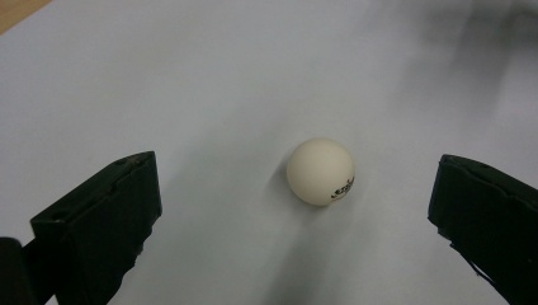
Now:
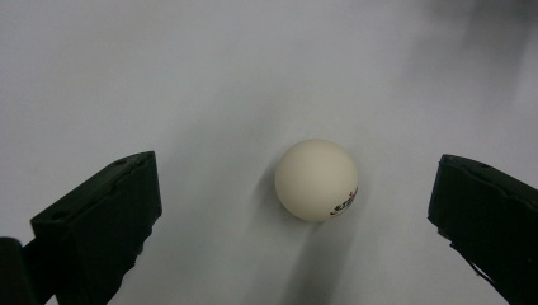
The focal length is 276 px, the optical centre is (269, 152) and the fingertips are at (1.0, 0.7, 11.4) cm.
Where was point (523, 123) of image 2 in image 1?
[503, 133]
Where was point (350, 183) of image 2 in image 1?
[348, 173]
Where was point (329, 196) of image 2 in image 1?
[330, 182]
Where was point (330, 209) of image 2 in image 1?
[331, 192]
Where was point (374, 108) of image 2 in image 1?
[372, 116]
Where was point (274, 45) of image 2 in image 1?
[287, 63]
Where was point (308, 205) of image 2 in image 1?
[314, 191]
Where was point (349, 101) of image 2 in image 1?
[351, 110]
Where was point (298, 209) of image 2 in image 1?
[305, 193]
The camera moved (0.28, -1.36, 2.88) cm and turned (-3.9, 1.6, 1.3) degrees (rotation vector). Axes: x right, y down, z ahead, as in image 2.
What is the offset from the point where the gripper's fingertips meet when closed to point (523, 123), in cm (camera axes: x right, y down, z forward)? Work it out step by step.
In image 1: (503, 133)
Lens distortion: small
Corrected for the turn = (503, 133) rotated by (3.9, -1.6, -1.3) degrees = (491, 110)
Disparity in x = 491 - 523 = -32 px
Pixels from centre = 491 - 269 = 222 px
Depth = (focal length * move right - pixels from centre * move ahead) / disparity = (276 * 0.28 - 222 * 2.88) / (-32) = (77.28 - 639.36) / (-32) = -562.08 / (-32) = 17.6 cm
Right of the camera: about 16.4 cm
Down from the camera: about -1.9 cm
From the fingertips = (right, down, depth) - fingertips = (16.4, -1.9, 17.6) - (1.0, 0.7, 11.4) = (15.4, -2.6, 6.2) cm
If I closed now, would that point be between the fingertips? no
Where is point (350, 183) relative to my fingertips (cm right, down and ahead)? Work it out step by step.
In image 1: (348, 173)
Lens distortion: small
Corrected for the turn = (348, 173) rotated by (3.9, -1.6, -1.3) degrees = (340, 152)
Disparity in y = 152 - 183 = -31 px
Pixels from centre = 152 - 152 = 0 px
Depth = (focal length * move down - pixels from centre * move ahead) / disparity = (276 * (-1.36) - 0 * 2.88) / (-31) = (-375.36 - 0) / (-31) = -375.36 / (-31) = 12.1 cm
Right of the camera = (x - centre x) * depth / focal length = (350 - 269) * 12.1 / 276 = 3.6 cm
Down from the camera = (y - centre y) * depth / focal length = (183 - 152) * 12.1 / 276 = 1.4 cm
From the fingertips = (right, down, depth) - fingertips = (3.6, 1.4, 12.1) - (1.0, 0.7, 11.4) = (2.6, 0.7, 0.7) cm
If I closed now, would that point be between the fingertips? maybe
